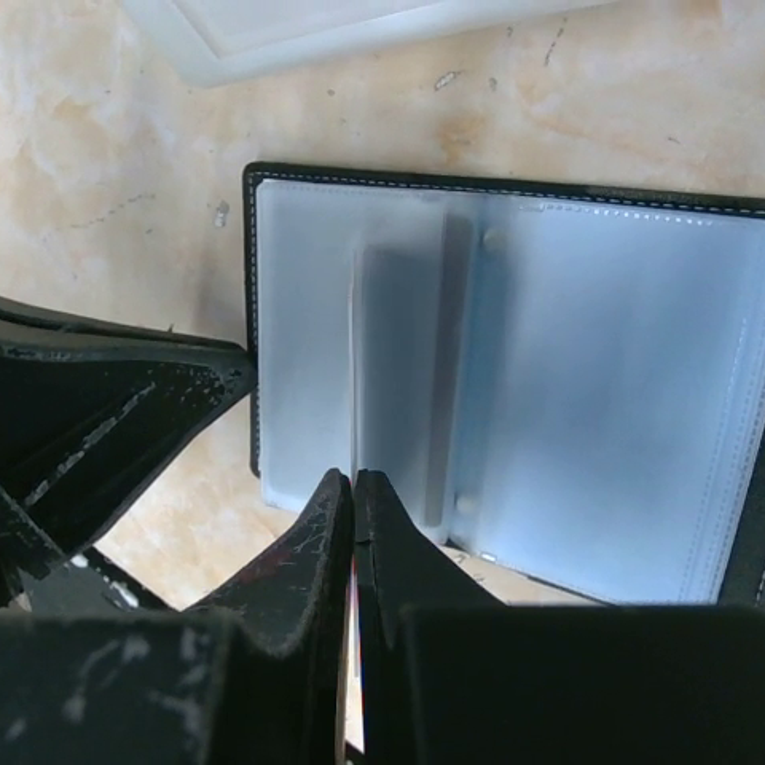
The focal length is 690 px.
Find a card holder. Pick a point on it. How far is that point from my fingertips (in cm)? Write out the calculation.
Where the fingertips would meet: pixel (359, 482), depth ≈ 14.9 cm
Card holder: pixel (553, 349), depth ≈ 17.0 cm
Ahead = object depth − fingertip depth = 17.0 − 14.9 = 2.1 cm
Right of the fingertips ≈ 4.7 cm
Down from the fingertips ≈ -3.0 cm
Total distance = √(ahead² + right² + down²) = √(2.1² + 4.7² + (-3.0)²) = 6.0 cm
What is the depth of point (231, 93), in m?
0.21
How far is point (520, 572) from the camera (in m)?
0.19
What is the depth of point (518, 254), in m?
0.17
